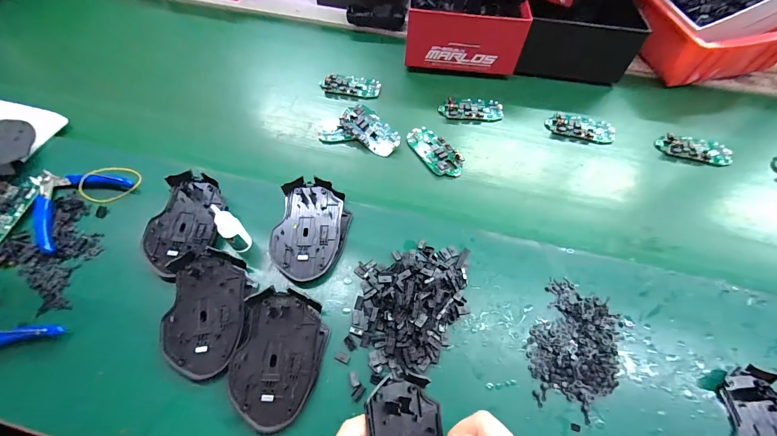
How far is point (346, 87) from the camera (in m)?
0.54
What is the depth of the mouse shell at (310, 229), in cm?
37.3
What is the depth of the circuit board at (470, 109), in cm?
52.2
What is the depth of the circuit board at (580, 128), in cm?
50.7
